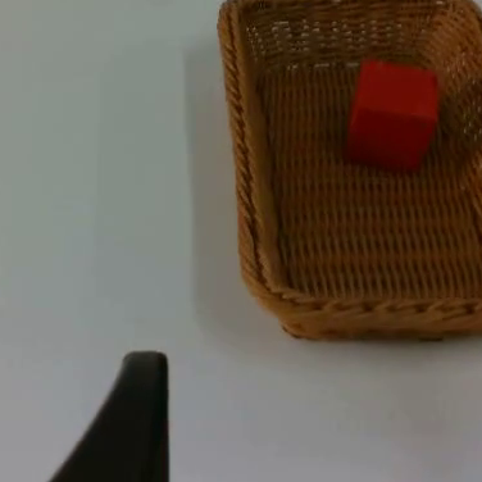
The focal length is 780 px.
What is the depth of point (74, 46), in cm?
65.1
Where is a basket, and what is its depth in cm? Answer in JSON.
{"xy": [242, 190], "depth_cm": 45.4}
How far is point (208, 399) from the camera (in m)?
0.436
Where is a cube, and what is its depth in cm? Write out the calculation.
Position in the image: (392, 114)
Opposite edges: (382, 167), (406, 65)
Span in the image = sqrt((406 - 382)^2 + (167 - 65)^2) = 105 px
Actual span ≈ 6.9 cm
Distance = focal length * actual span / span in the image = 780 * 6.9 / 105 = 51.3 cm
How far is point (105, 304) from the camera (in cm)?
47.9
